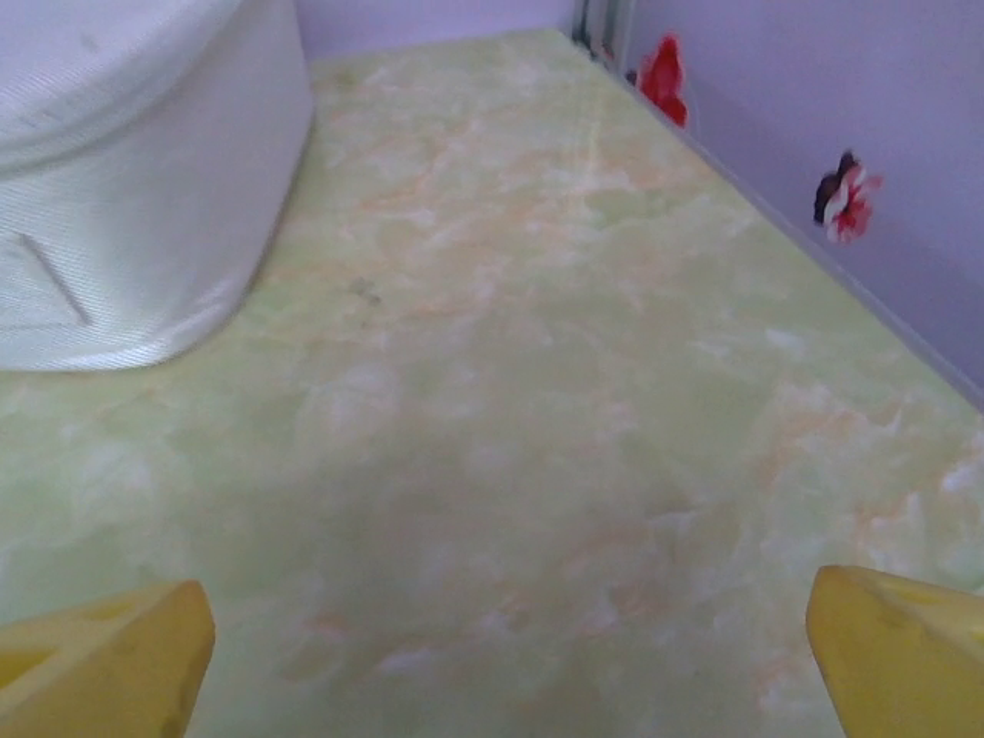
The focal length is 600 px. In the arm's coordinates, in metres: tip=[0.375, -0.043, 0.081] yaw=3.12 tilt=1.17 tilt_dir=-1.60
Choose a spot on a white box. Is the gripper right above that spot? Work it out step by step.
White box: at (156, 116)
Where the gripper would land: (504, 712)
Offset right in the image ≈ -0.100 m
Offset up in the image ≈ 0.136 m
Image right, in the arm's axes = (cos(yaw), sin(yaw)) = (cos(3.12), sin(3.12)) = (-1.000, 0.022)
Image up, in the arm's axes = (-sin(yaw), cos(yaw)) = (-0.022, -1.000)
Move = offset right · image right + offset up · image up = -0.100 · (-1.000, 0.022) + 0.136 · (-0.022, -1.000) = (0.097, -0.138) m
New position = tip + move = (0.375, -0.043) + (0.097, -0.138) = (0.472, -0.181) m
Distance to move = √(0.097² + (-0.138)²) = 0.169 m
Lined up (within 0.02 m)? 0.169 ≥ 0.02, so no
